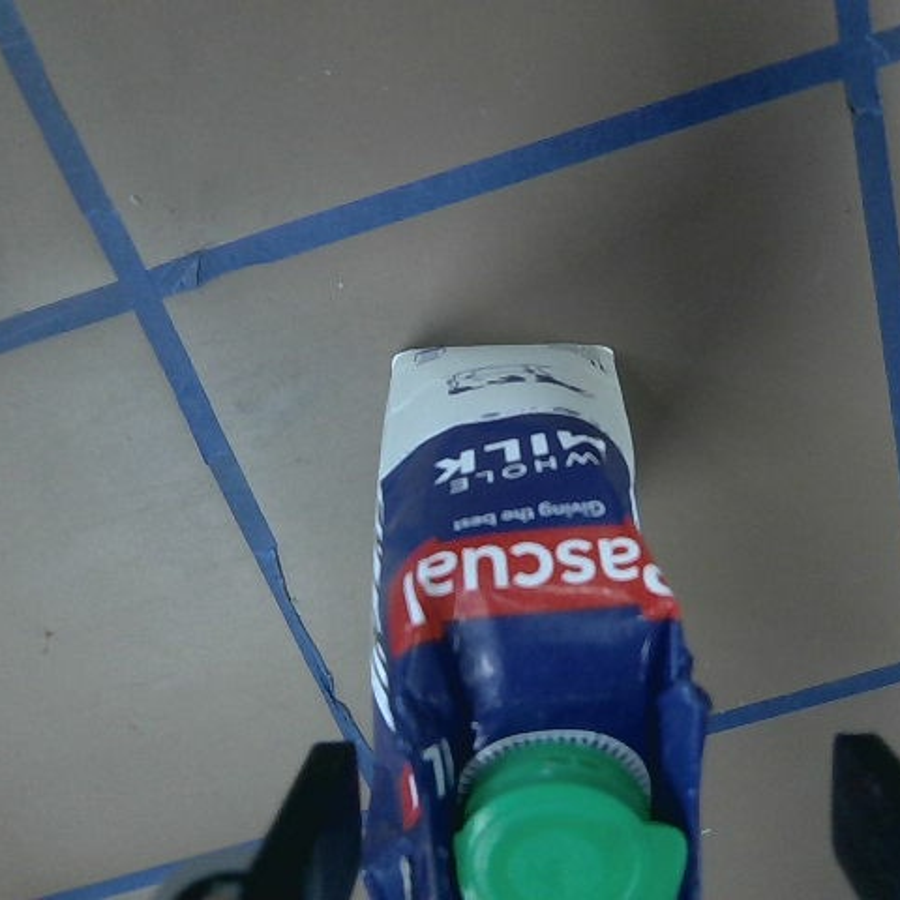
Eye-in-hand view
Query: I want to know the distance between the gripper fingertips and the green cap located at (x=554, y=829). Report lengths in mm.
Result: 34 mm.
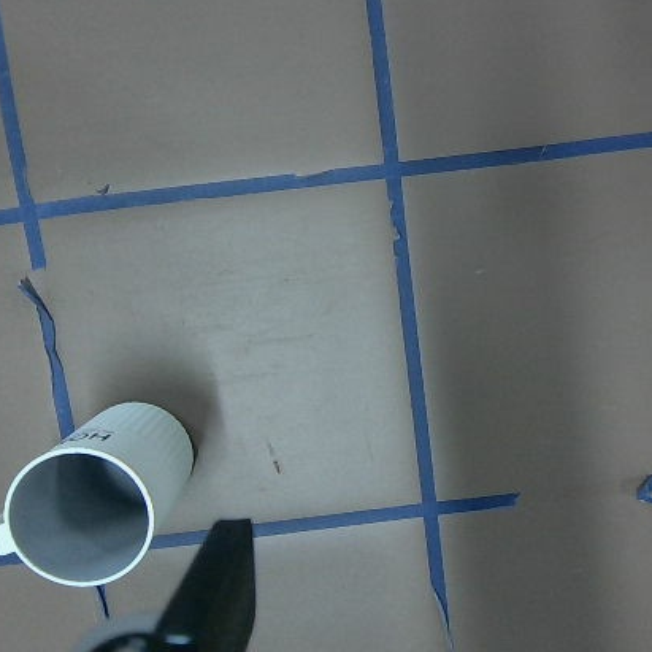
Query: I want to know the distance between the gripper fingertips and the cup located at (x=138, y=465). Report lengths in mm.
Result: 309 mm.
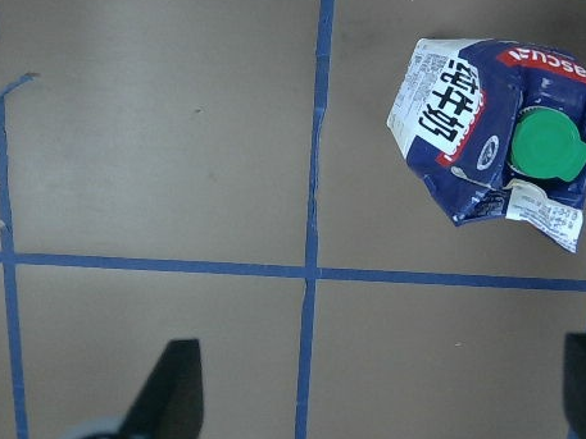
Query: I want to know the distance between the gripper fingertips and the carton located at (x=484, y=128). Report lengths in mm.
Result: 154 mm.
